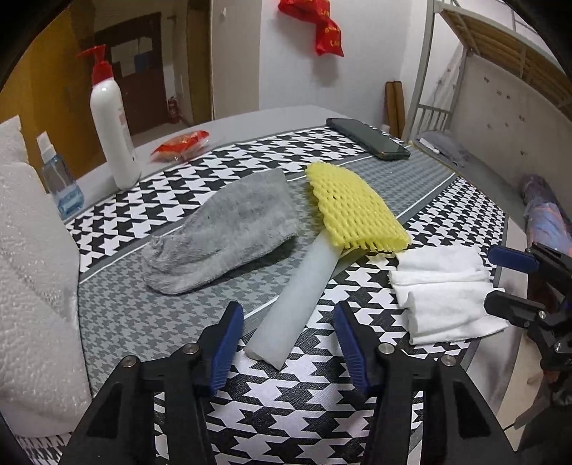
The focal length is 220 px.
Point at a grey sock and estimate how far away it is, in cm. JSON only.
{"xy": [223, 234], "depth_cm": 15.9}
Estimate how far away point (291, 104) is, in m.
1.21
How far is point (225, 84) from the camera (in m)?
1.27
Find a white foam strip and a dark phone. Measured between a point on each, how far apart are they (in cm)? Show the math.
White foam strip: at (299, 300), depth ≈ 12.7 cm
Dark phone: at (370, 138), depth ≈ 31.5 cm
Offset across the image ≈ 25.2 cm
Depth offset = 31.5 - 12.7 = 18.8 cm
Straight-line distance = √(offset across the image² + depth offset²) = √(25.2² + 18.8²) = 31.4 cm
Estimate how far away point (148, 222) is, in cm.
18.2
